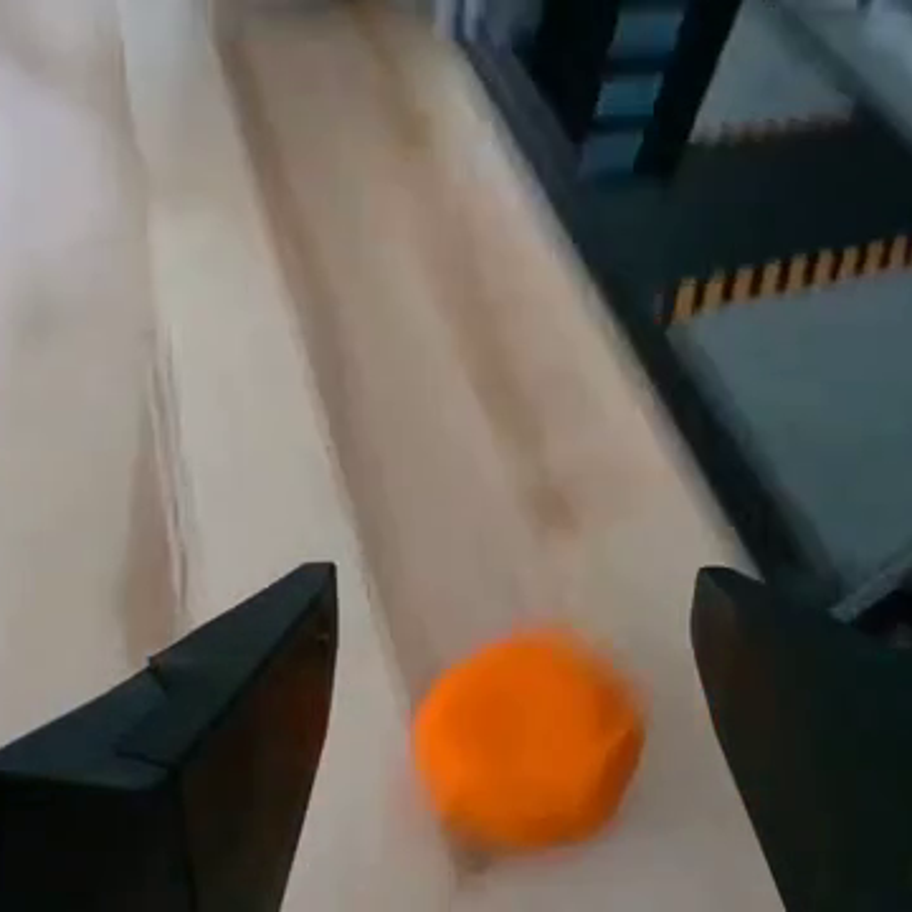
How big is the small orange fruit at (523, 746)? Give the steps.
Real span ≈ 4.4 cm
Edges: (426, 783), (635, 705)
Span in pixels = √((635 − 426)² + (783 − 705)²) = 223 px
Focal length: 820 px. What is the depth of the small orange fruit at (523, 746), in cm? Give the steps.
Distance from the camera = focal length × real span ÷ span in pixels = 820 × 4.4 ÷ 223 = 16.2 cm
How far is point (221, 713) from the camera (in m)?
0.066
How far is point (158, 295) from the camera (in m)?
0.254
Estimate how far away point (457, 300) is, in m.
0.263
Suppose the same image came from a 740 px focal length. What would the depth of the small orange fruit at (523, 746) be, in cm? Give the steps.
Distance from the camera = focal length × real span ÷ span in pixels = 740 × 4.4 ÷ 223 = 14.6 cm
